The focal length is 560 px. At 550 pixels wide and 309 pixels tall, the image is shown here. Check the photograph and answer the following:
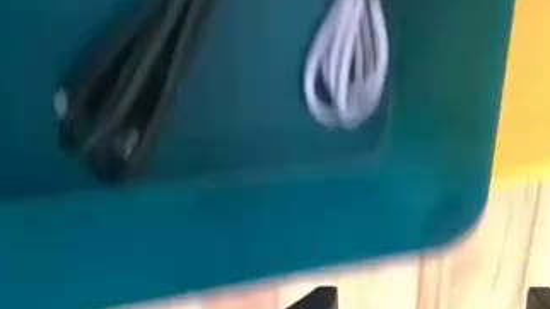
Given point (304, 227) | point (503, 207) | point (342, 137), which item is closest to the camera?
point (304, 227)

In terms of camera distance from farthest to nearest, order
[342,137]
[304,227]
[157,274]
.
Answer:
[342,137] → [304,227] → [157,274]

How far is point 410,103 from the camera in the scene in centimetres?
23.2

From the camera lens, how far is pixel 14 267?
0.619 ft

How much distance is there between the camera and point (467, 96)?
0.197 m

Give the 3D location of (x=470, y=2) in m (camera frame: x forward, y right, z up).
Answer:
(0.189, 0.068, 0.053)

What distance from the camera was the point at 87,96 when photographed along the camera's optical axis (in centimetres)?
21.1

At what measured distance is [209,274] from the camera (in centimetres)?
18.5

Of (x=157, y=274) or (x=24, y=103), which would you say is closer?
(x=157, y=274)

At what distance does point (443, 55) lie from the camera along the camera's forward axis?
8.17 inches

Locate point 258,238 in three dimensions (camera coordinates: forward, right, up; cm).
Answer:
(20.3, -0.5, -3.0)

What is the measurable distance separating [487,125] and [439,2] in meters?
0.051

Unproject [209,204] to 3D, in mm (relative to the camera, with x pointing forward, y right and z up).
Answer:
(224, -24, -20)

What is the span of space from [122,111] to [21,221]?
5.4 centimetres

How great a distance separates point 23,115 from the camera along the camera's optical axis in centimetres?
21.2

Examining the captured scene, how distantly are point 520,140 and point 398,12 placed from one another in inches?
3.04

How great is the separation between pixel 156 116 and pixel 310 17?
0.070m

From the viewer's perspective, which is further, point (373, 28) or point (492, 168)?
point (373, 28)

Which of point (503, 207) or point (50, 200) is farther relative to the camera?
point (503, 207)

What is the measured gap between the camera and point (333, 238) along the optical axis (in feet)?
0.664

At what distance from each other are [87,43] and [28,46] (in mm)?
18

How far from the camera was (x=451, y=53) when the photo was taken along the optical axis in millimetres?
202

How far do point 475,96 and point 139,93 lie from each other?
0.382 ft
